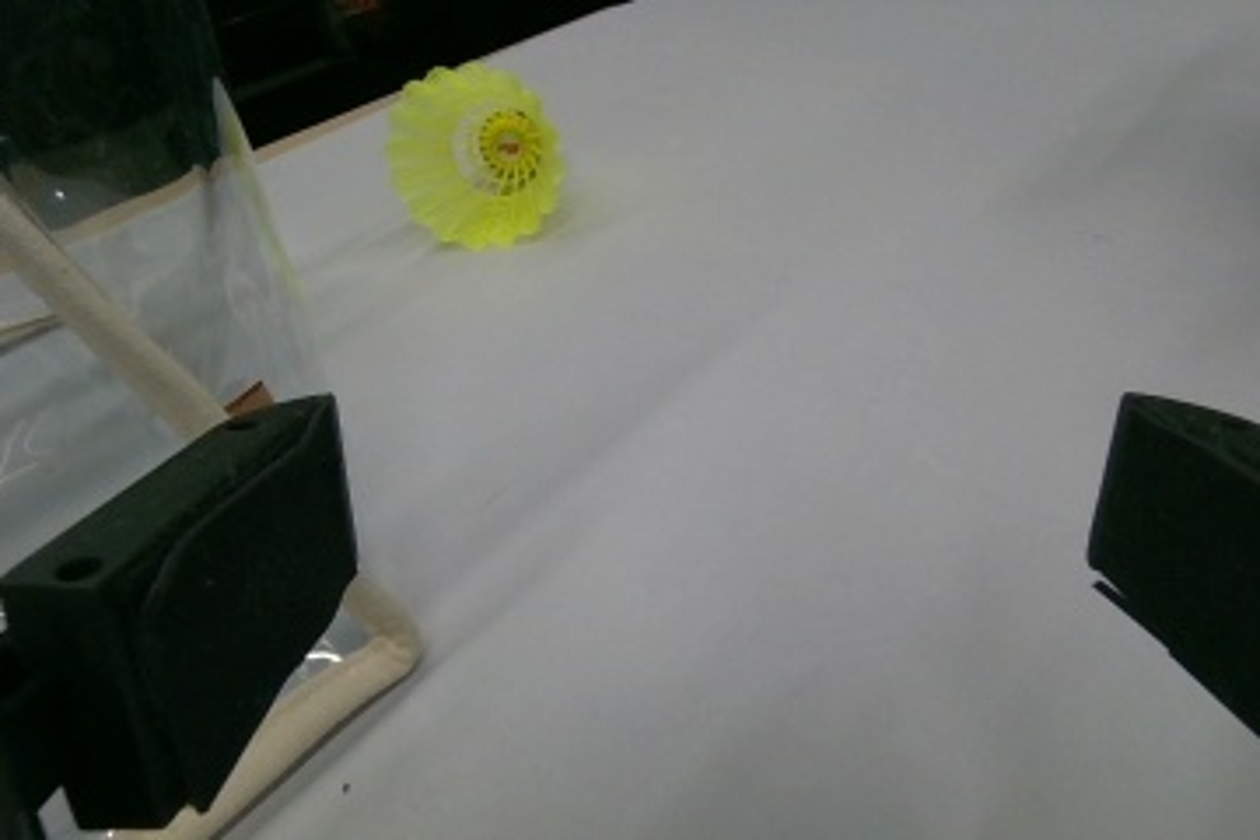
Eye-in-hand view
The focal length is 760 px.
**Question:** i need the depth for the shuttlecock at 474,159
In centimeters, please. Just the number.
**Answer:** 28.8

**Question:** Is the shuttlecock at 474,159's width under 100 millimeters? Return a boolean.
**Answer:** true

